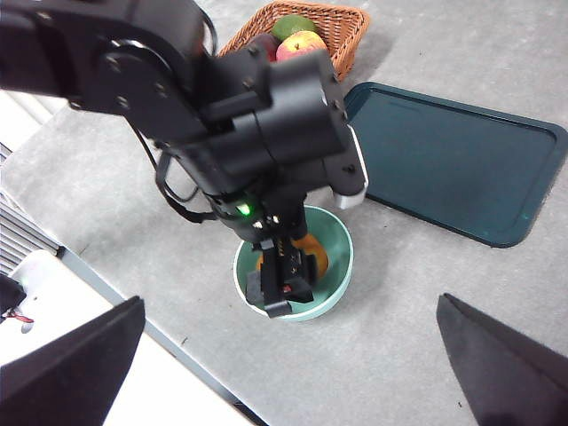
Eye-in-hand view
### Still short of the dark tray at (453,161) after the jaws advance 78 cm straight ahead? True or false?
false

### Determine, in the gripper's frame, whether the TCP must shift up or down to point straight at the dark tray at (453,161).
down

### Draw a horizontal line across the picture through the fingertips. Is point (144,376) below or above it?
below

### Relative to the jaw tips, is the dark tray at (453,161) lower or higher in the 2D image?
higher

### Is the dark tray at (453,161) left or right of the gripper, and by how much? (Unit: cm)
18.2 cm to the right

